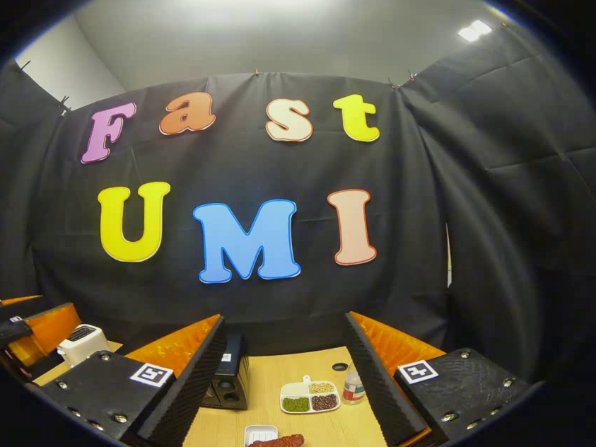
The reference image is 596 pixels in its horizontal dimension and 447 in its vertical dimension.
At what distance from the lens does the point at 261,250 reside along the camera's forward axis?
2.477 feet

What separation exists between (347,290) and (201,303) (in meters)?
0.522

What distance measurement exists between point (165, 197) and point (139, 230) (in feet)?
0.532

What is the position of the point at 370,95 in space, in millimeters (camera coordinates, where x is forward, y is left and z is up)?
(957, -387, 743)

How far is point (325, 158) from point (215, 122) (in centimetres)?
46.1

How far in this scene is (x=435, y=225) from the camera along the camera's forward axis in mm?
806

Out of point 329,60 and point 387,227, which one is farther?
point 329,60

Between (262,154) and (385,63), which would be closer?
(262,154)

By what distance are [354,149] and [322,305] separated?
0.701 m

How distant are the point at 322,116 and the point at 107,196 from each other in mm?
947

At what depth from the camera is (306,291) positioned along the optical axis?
2.504 ft

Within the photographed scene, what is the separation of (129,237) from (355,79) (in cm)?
136.2

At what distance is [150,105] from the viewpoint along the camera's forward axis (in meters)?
0.704

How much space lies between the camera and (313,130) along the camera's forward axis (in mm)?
850

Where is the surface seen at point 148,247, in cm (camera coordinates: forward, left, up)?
(64.8, 50.9, -9.3)

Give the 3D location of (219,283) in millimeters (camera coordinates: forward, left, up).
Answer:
(705, 261, -229)

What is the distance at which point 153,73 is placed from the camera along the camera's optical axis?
4.100ft

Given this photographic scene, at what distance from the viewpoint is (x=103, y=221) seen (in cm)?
60.9

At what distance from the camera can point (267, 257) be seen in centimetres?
75.1

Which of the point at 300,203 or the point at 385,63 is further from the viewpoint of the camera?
the point at 385,63

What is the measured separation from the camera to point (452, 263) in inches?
30.01
